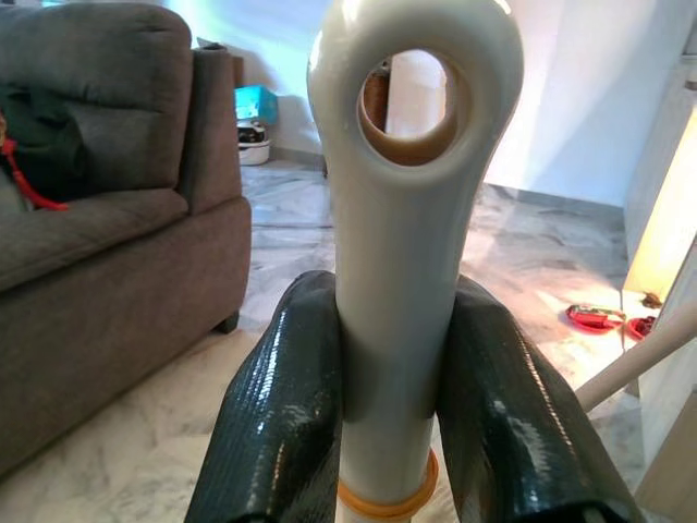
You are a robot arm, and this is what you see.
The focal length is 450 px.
Operator: Tell me how far into the scene the spot at (x=54, y=496) sits, measured from the camera. [centimetres] Just the number.
Robot: 89.6
Operator: Answer this for the image: the dustpan handle near (x=405, y=251) closer to the camera than the spot at (x=75, y=263)?
Robot: yes
Operator: Straight-line distance, the spot at (x=427, y=213) to the dustpan handle near (x=405, y=251), in centimetres? Just the number.
Robot: 0.6
